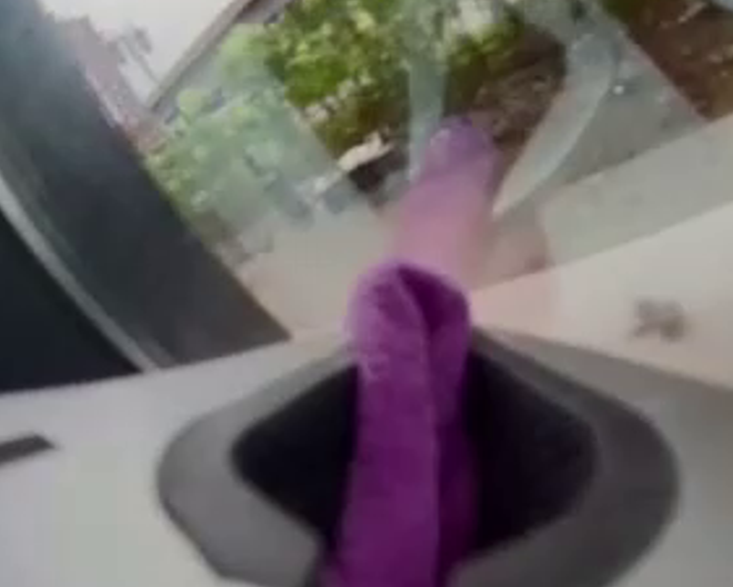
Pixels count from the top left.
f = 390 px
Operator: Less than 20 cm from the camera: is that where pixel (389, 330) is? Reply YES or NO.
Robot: YES
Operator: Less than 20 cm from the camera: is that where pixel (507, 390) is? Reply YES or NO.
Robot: YES
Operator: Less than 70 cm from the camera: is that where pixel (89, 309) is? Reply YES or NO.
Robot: YES
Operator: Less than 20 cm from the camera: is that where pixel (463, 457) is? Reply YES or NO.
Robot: YES
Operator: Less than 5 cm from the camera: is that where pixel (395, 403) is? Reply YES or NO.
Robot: NO
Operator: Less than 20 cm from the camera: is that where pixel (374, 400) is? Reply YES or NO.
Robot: YES
